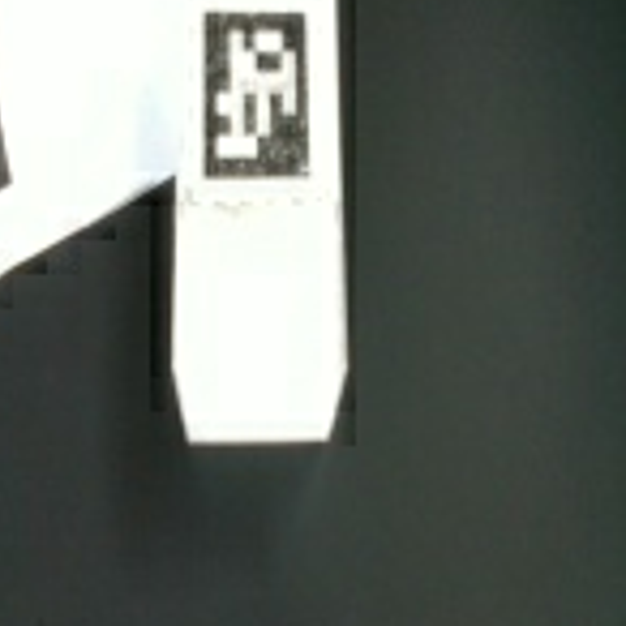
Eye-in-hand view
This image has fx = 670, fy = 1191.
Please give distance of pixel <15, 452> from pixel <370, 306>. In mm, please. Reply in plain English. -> I'd say 78 mm.
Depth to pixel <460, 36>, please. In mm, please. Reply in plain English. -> About 167 mm.
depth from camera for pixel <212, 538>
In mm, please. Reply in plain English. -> The depth is 139 mm.
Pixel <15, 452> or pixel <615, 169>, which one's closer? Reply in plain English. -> It's pixel <15, 452>.
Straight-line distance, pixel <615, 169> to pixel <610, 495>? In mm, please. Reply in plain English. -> Best guess: 45 mm.
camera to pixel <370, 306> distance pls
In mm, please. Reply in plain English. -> Somewhere near 152 mm.
